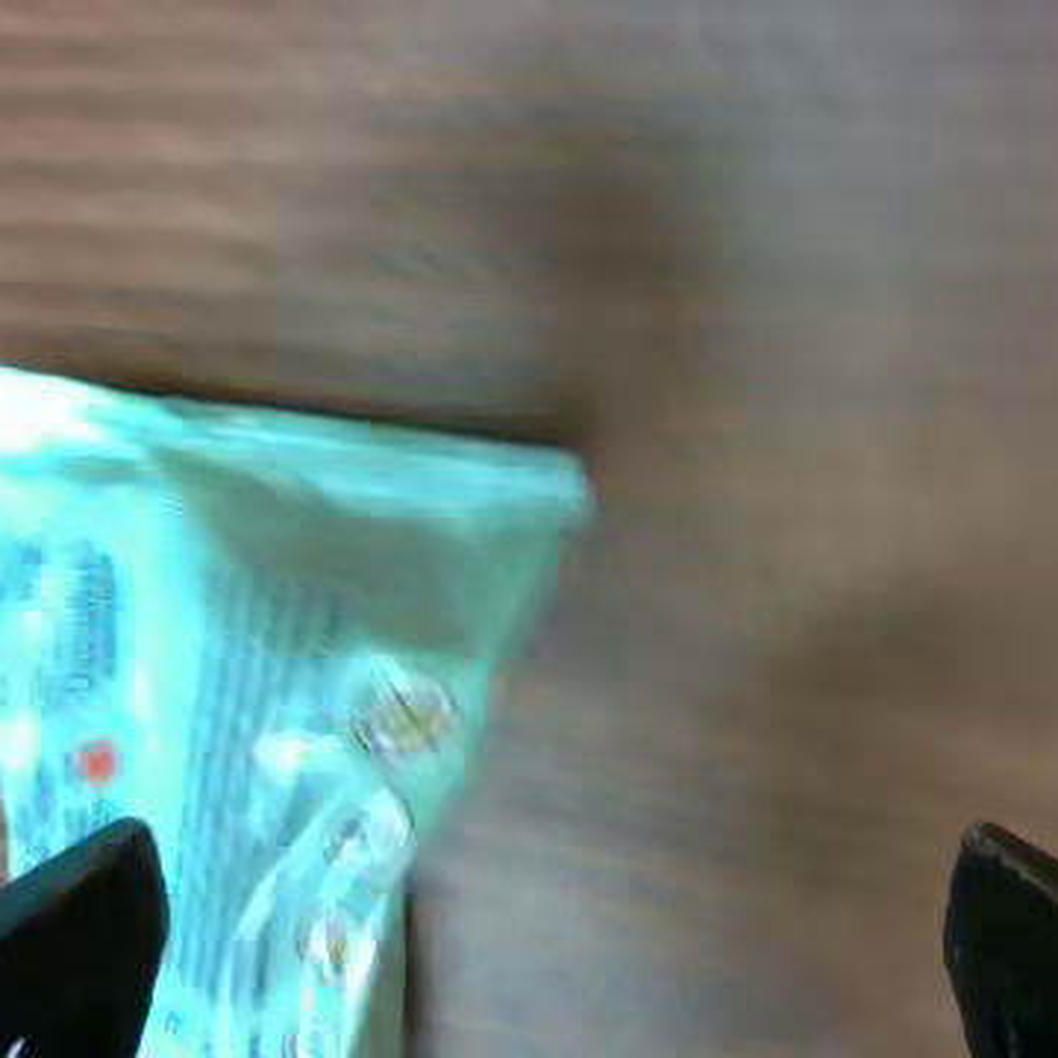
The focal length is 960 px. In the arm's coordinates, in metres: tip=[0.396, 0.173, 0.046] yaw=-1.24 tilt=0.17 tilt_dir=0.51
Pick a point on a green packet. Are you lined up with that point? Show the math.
Green packet: at (236, 583)
Where the gripper would land: (561, 667)
Error right in the image: about -0.040 m
Error up in the image: about 0.019 m
Image right, in the arm's axes = (cos(yaw), sin(yaw)) = (cos(-1.24), sin(-1.24)) = (0.325, -0.946)
Image up, in the arm's axes = (-sin(yaw), cos(yaw)) = (0.946, 0.325)
Move = error right * image right + error up * image up = -0.040 * (0.325, -0.946) + 0.019 * (0.946, 0.325) = (0.005, 0.044) m
Goal = tip + move = (0.396, 0.173) + (0.005, 0.044) = (0.401, 0.217) m
Length of the move = sqrt(0.005^2 + 0.044^2) = 0.044 m
Lined up (within 0.02 m)? 0.044 >= 0.02, so no
